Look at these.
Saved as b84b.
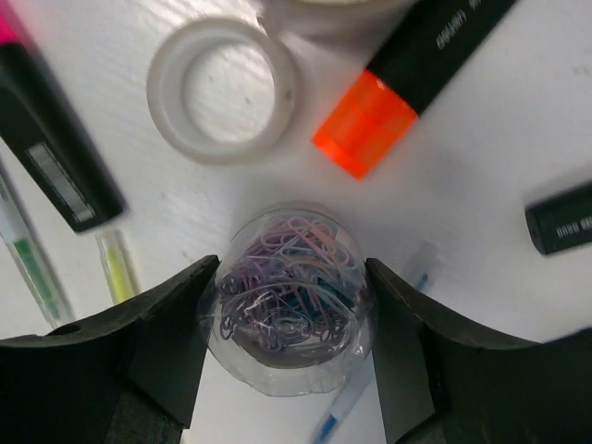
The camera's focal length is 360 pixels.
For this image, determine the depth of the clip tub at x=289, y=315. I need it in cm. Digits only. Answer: 11.0
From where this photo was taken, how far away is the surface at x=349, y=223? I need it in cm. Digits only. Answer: 15.8
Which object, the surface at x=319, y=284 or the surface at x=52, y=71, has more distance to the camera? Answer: surface at x=52, y=71
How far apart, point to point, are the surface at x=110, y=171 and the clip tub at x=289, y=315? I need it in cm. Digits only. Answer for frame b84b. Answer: 10.2
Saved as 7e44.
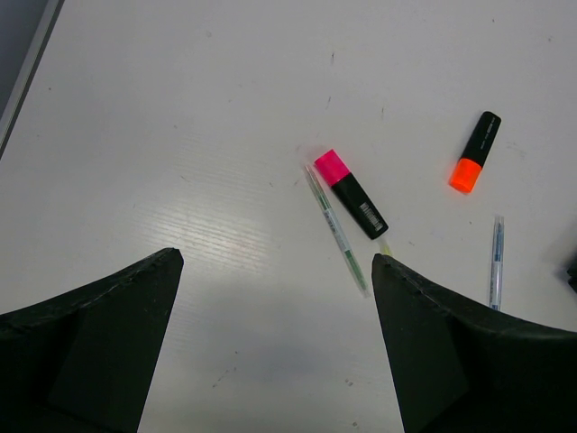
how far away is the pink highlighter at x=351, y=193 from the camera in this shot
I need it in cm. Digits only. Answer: 36.8
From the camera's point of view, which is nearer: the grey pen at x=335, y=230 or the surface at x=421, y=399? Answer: surface at x=421, y=399
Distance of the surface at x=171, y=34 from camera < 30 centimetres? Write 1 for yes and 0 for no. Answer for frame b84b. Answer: 1
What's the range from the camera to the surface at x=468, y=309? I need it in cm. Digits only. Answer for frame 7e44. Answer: 8.5
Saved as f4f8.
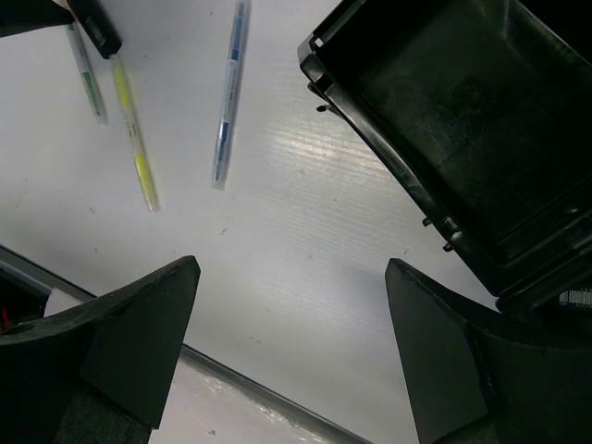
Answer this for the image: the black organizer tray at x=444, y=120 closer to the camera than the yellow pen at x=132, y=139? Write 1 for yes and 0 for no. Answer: 1
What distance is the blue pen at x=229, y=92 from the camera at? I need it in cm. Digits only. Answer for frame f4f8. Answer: 28.7
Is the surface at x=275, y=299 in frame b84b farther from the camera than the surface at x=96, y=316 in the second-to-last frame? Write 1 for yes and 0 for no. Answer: 1
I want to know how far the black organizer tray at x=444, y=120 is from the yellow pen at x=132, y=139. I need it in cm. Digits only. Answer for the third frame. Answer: 27.0
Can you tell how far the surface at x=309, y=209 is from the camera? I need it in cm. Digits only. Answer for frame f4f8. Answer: 26.5
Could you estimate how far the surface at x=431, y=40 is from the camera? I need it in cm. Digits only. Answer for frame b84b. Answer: 12.0
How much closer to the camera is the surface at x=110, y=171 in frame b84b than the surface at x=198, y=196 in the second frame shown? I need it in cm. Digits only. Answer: 20.8
